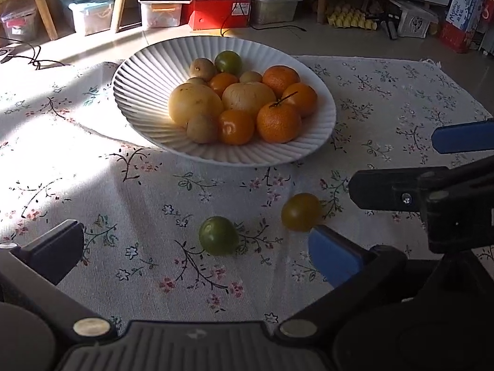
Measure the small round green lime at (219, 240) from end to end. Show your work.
Physical span ≈ 2.6 cm
Endpoints: (219, 216), (219, 255)
Apparent span = 255 - 216 = 39 px
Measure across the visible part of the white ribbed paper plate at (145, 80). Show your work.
Physical span ≈ 20.2 cm
Endpoints: (113, 89), (336, 113)
Apparent span = √((336 - 113)² + (113 - 89)²) = 224 px
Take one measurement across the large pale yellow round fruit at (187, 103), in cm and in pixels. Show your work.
Physical span ≈ 4.3 cm
Endpoints: (169, 110), (216, 94)
Apparent span = √((216 - 169)² + (110 - 94)²) = 50 px
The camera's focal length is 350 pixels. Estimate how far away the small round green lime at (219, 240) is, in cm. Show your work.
Distance from the camera = focal length · physical span / apparent span = 350 · 2.6 / 39 = 23.3 cm
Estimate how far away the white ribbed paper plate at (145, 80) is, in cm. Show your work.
Distance from the camera = focal length · physical span / apparent span = 350 · 20.2 / 224 = 31.6 cm
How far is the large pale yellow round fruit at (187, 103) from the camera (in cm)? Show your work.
Distance from the camera = focal length · physical span / apparent span = 350 · 4.3 / 50 = 30.1 cm
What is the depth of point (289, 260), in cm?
23.3
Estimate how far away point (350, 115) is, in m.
0.369
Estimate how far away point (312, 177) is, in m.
0.286
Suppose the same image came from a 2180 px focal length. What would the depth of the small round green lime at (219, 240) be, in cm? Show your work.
Distance from the camera = focal length · physical span / apparent span = 2180 · 2.6 / 39 = 145.3 cm
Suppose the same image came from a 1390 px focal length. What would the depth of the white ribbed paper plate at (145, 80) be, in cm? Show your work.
Distance from the camera = focal length · physical span / apparent span = 1390 · 20.2 / 224 = 125.3 cm
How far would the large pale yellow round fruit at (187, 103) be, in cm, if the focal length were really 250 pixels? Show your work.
Distance from the camera = focal length · physical span / apparent span = 250 · 4.3 / 50 = 21.5 cm
